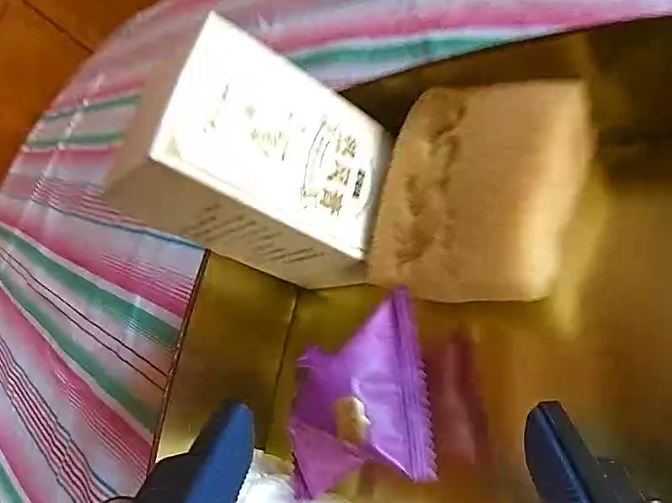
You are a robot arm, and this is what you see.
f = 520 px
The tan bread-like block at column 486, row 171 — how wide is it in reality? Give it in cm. 5.7 cm
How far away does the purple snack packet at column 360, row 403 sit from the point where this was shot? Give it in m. 0.141 m
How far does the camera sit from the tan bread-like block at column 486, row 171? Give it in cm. 14.1 cm
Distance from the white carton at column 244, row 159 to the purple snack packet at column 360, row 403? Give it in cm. 7.5 cm
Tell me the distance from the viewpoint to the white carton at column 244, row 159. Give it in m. 0.138 m
